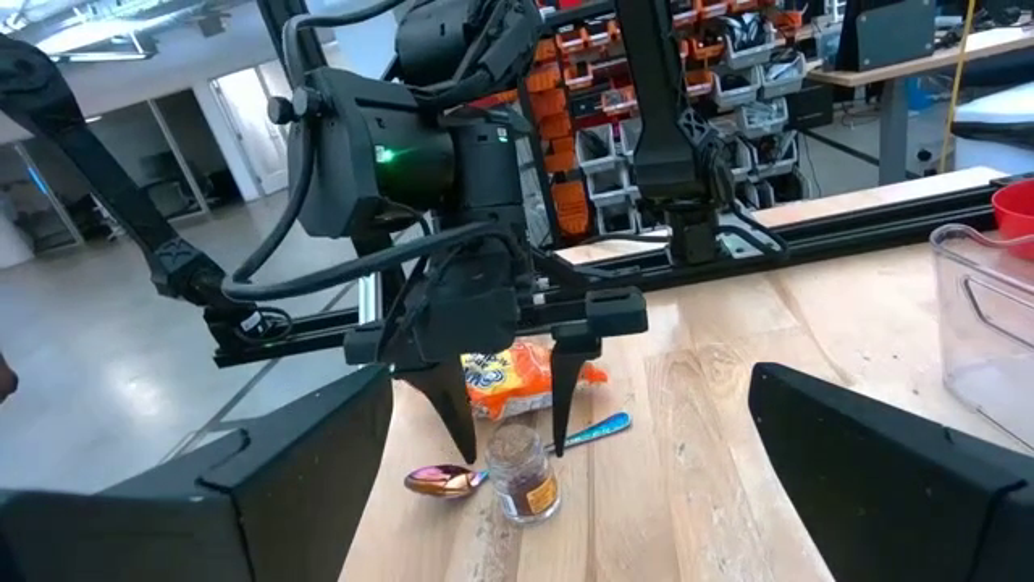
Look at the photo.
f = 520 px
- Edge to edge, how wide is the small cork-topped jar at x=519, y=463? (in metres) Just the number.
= 0.038
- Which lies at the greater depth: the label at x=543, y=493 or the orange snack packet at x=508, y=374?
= orange snack packet
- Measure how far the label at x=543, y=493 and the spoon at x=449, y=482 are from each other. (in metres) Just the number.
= 0.077
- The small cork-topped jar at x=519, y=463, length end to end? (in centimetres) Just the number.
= 6.3
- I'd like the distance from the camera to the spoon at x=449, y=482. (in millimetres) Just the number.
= 371
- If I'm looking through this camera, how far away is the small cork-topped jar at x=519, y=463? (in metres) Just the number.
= 0.323
